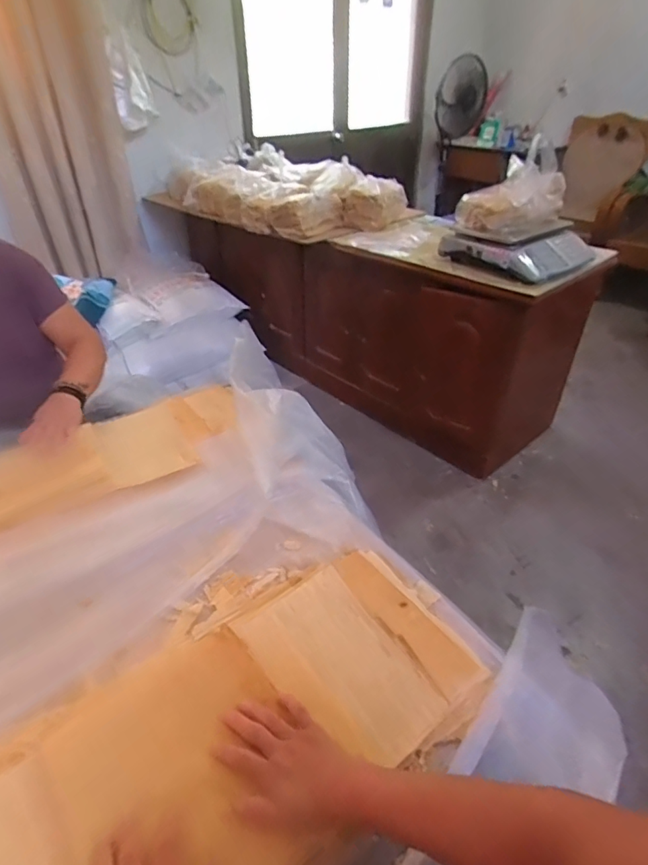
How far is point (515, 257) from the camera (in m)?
1.457
